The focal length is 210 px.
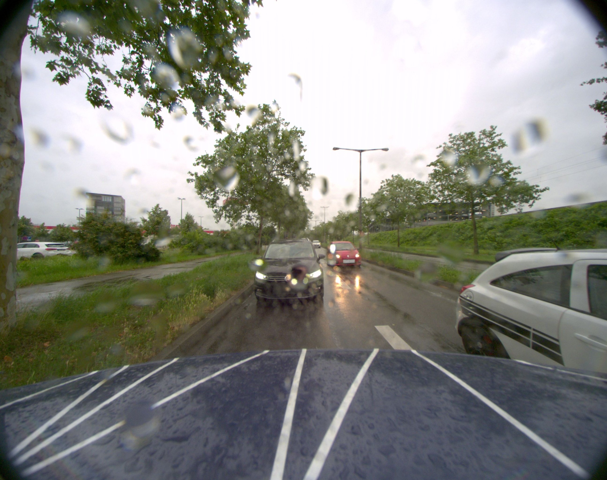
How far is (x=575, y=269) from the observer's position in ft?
5.82

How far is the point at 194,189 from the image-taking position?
13525 mm

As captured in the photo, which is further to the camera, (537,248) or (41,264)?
(537,248)

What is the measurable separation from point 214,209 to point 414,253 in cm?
2121

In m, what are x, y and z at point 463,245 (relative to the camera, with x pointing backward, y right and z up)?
(-34.24, 25.44, -0.59)

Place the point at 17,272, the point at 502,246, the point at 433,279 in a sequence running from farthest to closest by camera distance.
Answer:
the point at 502,246 > the point at 17,272 > the point at 433,279

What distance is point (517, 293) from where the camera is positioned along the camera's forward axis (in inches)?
85.6

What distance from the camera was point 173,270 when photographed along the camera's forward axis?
12.4 meters

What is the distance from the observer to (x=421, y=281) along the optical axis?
7.84 meters

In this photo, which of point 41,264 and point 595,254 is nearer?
point 41,264

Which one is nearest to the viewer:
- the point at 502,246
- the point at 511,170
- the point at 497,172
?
the point at 511,170

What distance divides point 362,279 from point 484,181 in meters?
14.0

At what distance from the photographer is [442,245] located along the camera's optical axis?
1549 inches

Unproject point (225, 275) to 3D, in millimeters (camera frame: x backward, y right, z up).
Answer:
(-9818, -3648, -1535)

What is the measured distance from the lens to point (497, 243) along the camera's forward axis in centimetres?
2827

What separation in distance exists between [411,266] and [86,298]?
463 inches

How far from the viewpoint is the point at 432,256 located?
67.0 ft

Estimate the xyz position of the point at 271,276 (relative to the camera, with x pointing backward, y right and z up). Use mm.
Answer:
(-5119, -801, -825)

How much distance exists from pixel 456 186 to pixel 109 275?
27224 mm

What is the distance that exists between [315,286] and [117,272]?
12.0m

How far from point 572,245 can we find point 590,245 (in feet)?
3.39

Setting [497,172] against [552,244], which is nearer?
[497,172]

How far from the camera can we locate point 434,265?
937cm
